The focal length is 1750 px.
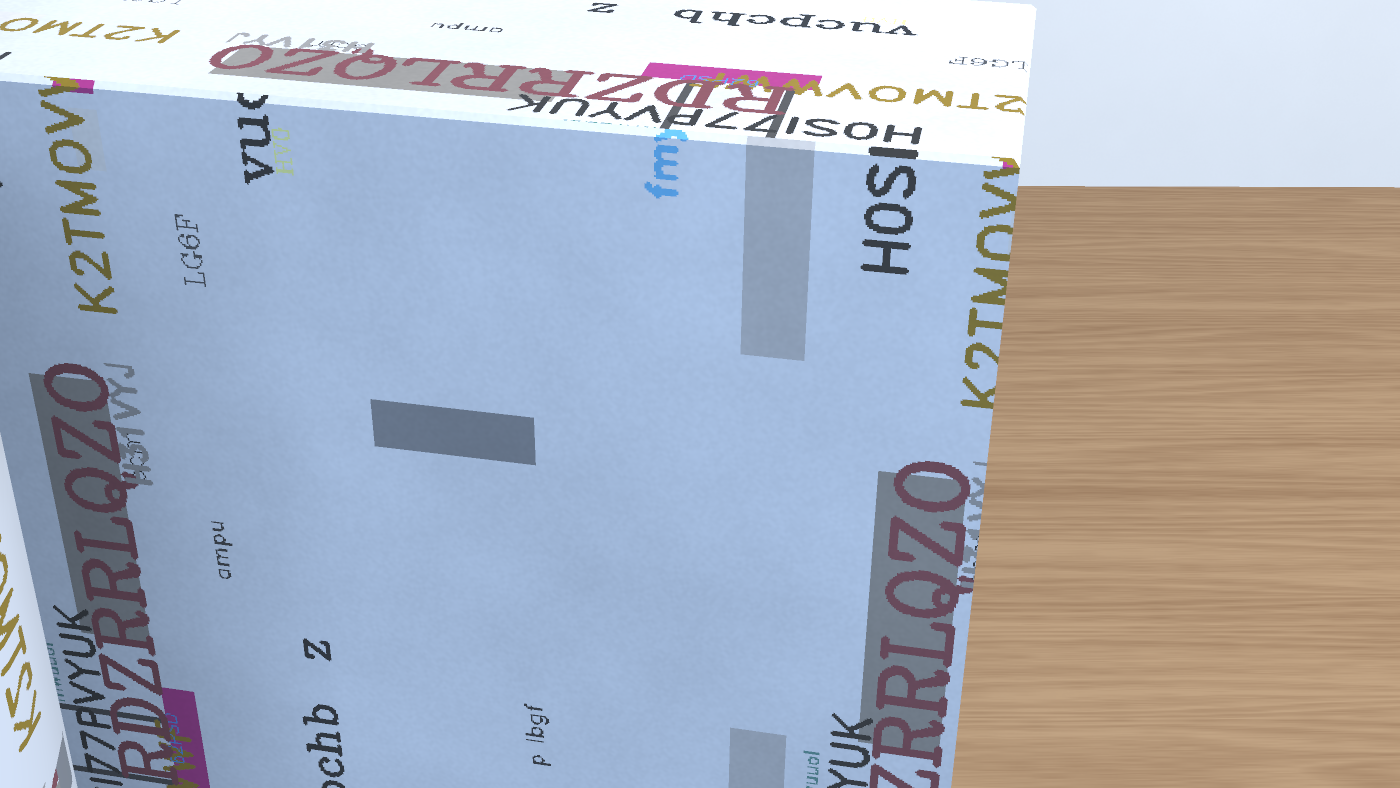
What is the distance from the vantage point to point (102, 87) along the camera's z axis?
217 mm

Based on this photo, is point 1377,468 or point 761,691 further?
point 1377,468

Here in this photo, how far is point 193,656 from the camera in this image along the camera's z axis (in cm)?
26.1

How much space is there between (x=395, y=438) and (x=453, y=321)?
0.069ft

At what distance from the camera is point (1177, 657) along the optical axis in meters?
0.370

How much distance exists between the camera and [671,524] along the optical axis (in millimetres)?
232

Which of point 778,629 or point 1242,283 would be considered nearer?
point 778,629

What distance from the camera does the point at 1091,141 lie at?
0.731m

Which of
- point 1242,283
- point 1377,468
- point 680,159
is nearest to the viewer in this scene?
point 680,159

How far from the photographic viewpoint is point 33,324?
23.7 centimetres

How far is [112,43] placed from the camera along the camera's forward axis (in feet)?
0.754

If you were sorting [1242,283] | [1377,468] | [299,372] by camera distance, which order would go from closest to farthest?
[299,372] → [1377,468] → [1242,283]

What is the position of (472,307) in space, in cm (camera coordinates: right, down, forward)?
(-2.9, -1.1, 22.2)

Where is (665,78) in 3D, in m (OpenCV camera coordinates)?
(-0.004, -0.040, 0.221)

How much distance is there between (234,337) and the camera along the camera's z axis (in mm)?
231

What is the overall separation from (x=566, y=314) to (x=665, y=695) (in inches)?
2.38

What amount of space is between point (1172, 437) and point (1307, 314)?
3.53 inches

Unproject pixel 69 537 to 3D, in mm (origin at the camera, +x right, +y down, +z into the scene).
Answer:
(-92, 21, 255)

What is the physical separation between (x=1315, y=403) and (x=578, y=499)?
293mm

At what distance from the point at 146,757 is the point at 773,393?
124 mm

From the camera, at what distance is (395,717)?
25.9cm

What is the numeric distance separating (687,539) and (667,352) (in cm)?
2.8

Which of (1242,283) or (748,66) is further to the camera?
(1242,283)
